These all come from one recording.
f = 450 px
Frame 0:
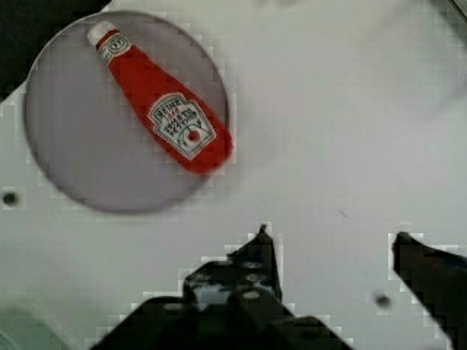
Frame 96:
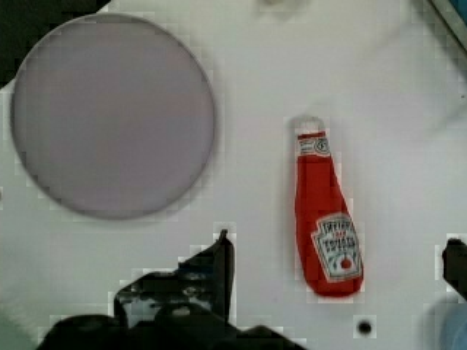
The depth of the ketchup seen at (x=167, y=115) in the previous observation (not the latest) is 48.2 cm.
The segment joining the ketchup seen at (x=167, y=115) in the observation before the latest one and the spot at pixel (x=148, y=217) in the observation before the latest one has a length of 13.4 cm.
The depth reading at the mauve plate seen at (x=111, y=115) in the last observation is 51.7 cm.
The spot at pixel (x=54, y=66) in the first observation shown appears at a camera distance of 52.4 cm.
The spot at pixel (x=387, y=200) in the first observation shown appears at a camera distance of 54.9 cm.
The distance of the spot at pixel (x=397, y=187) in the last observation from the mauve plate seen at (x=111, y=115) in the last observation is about 34.7 cm.
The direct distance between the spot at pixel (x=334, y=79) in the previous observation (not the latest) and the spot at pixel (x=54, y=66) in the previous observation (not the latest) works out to 32.9 cm.
